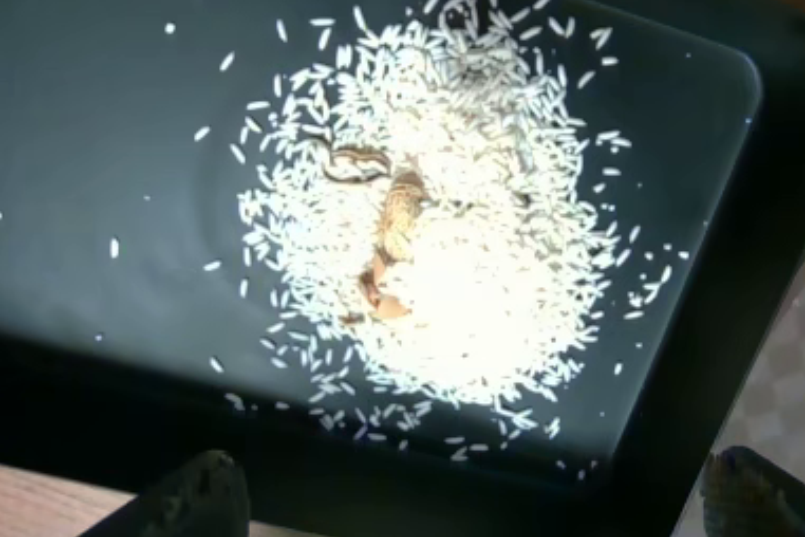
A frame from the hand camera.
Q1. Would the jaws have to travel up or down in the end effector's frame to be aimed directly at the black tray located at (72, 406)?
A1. It's down.

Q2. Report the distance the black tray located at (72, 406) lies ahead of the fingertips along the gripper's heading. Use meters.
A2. Roughly 0.111 m.

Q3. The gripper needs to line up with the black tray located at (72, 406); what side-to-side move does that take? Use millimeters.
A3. Approximately 133 mm to the left.

